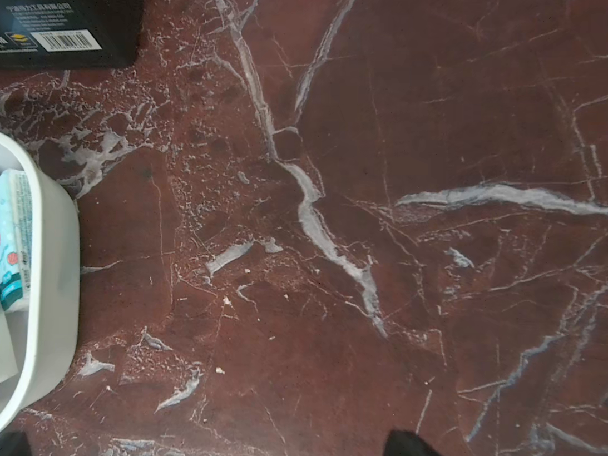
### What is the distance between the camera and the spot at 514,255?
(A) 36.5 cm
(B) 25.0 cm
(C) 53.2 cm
B

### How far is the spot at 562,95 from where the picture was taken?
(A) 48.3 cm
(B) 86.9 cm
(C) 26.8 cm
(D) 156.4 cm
C

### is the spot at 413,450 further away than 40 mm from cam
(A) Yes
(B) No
A

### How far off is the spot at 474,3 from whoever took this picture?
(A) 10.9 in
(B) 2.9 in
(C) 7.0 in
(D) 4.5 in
A

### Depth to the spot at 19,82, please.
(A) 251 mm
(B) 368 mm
A

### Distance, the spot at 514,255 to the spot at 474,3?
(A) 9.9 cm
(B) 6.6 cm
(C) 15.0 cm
C

